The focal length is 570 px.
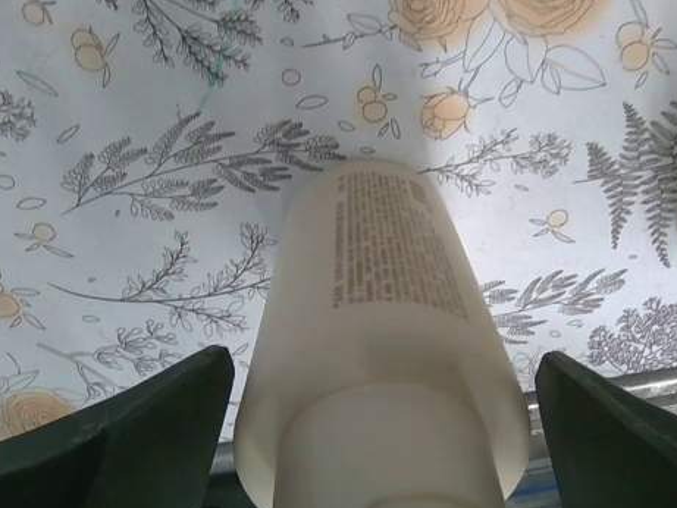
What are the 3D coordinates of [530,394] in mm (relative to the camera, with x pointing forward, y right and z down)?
(271, 95, 69)

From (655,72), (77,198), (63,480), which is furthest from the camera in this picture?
(77,198)

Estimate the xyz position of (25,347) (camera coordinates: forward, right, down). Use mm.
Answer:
(263, -138, 42)

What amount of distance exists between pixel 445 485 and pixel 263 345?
0.193ft

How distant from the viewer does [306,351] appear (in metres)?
0.118

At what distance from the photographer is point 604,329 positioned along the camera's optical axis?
0.833 feet

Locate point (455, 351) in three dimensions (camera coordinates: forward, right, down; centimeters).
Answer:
(11.7, 2.5, 2.0)

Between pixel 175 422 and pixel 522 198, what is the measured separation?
165 millimetres

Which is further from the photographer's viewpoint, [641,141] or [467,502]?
[641,141]

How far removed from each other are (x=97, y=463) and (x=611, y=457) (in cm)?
8.3

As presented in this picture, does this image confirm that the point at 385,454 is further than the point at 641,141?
No

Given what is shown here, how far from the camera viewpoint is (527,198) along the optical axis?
0.227 meters

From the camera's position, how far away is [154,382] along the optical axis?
11.9cm

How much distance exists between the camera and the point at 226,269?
0.244 metres

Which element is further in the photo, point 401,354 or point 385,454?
point 401,354

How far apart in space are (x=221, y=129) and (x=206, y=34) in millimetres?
33

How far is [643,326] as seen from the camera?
0.829 ft

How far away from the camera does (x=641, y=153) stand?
0.218 metres

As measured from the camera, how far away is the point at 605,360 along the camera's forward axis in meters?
0.262

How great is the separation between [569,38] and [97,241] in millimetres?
197

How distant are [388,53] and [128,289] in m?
0.144

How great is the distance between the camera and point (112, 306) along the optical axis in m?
0.253

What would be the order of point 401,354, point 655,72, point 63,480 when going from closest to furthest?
point 63,480, point 401,354, point 655,72
